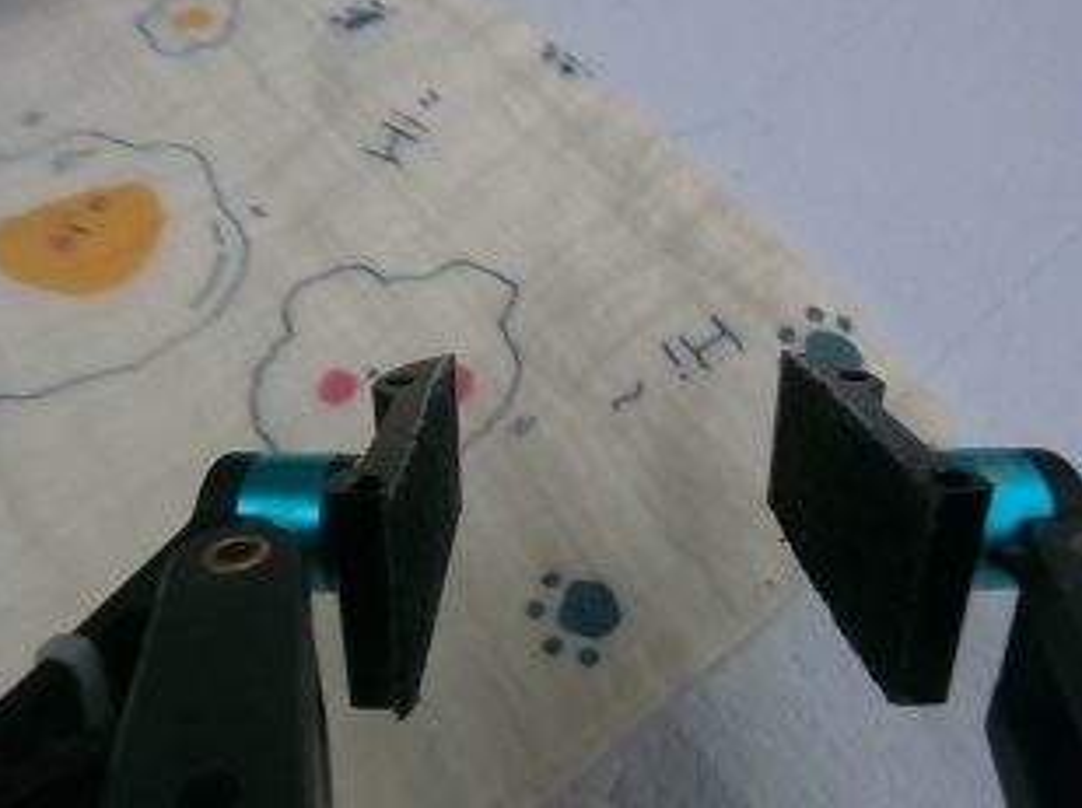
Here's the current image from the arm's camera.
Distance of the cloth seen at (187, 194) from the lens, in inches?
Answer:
7.0 in
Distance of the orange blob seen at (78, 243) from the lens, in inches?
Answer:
6.8 in
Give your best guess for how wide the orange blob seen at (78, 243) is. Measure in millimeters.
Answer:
37 mm
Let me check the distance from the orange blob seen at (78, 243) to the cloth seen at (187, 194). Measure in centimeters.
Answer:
2.6 cm
